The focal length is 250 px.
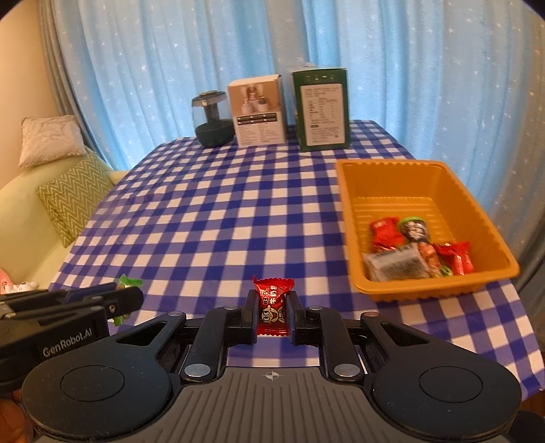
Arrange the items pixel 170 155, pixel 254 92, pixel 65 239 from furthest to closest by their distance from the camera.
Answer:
pixel 65 239 → pixel 170 155 → pixel 254 92

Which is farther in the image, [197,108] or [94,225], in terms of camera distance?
[197,108]

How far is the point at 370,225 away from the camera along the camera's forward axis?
376 millimetres

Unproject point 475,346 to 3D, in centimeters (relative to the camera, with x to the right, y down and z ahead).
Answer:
(23.4, 12.7, 20.2)

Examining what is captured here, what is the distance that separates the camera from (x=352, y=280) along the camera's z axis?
23.5 centimetres

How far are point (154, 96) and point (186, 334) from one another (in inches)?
48.55

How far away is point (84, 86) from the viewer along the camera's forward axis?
0.98 metres

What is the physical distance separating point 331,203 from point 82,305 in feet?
1.31

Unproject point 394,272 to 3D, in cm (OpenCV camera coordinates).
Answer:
(14.0, 4.1, 26.3)

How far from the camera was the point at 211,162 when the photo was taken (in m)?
0.65

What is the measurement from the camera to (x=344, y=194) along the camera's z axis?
0.34m

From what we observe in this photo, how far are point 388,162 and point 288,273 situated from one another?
26.4 cm

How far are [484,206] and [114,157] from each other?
6.787ft

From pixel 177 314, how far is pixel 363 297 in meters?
0.25

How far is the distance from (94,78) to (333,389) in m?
1.67

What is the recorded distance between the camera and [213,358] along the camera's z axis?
0.06 m

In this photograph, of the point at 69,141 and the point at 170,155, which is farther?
the point at 69,141

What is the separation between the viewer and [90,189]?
3.593 ft

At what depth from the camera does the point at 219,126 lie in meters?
0.70

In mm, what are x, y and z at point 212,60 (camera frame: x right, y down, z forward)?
(-231, -683, 809)

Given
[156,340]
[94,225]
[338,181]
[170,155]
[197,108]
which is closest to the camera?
[156,340]

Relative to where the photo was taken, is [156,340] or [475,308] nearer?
[156,340]

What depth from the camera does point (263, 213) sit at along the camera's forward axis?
0.44 m
